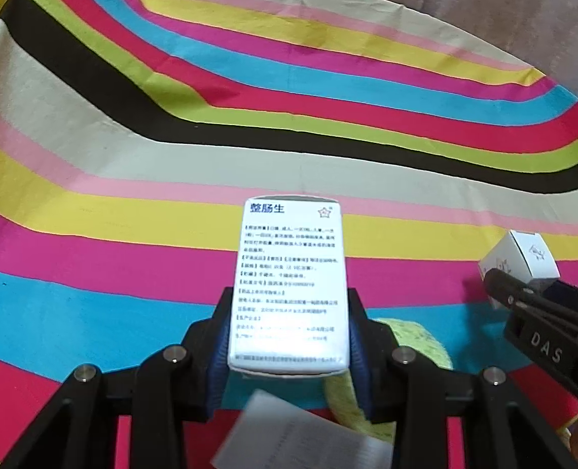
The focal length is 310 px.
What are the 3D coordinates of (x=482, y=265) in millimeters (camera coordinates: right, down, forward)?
(140, 25, 195)

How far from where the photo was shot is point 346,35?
42.9 cm

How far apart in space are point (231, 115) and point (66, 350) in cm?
29.2

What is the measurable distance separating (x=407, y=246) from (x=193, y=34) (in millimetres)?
401

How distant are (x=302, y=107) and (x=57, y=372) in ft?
1.250

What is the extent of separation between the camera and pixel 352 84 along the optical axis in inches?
16.93

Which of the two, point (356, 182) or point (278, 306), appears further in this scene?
point (356, 182)

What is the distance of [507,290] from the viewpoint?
6.12 inches

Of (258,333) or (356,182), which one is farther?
(356,182)

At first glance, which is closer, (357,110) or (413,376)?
(413,376)

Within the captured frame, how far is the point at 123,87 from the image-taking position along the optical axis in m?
0.248

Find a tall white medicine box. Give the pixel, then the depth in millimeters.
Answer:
(289, 283), 105 millimeters

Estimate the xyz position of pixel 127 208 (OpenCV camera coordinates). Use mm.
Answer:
(-125, -18, 217)

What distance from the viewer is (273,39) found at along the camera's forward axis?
1.357ft

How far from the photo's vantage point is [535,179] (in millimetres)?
378

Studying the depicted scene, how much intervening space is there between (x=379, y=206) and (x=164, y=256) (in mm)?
184

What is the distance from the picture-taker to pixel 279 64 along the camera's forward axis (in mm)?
414

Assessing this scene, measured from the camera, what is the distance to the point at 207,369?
7.5cm
